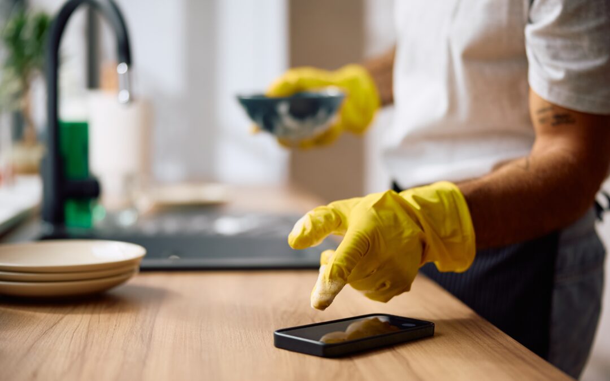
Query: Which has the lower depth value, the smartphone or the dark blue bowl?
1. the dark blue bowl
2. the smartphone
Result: 2. the smartphone
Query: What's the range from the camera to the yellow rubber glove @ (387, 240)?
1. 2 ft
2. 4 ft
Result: 2. 4 ft
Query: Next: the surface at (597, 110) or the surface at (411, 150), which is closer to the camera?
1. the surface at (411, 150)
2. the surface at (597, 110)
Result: 2. the surface at (597, 110)
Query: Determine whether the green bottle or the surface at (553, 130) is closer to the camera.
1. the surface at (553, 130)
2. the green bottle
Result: 1. the surface at (553, 130)
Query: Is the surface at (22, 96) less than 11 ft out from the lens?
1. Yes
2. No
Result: 1. Yes
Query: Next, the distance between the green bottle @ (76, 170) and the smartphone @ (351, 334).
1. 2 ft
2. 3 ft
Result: 2. 3 ft
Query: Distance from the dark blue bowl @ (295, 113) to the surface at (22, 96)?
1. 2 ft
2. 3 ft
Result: 2. 3 ft
